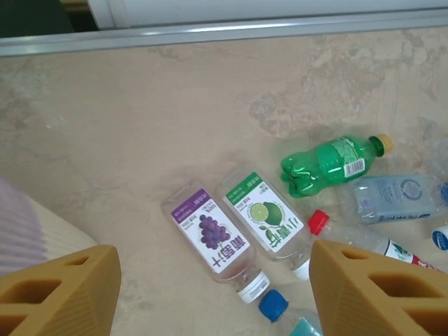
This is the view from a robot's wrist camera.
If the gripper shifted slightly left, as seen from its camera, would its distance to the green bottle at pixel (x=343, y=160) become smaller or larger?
larger
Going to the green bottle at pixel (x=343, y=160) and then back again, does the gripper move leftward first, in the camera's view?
no
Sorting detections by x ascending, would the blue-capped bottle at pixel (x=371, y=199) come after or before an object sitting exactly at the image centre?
after
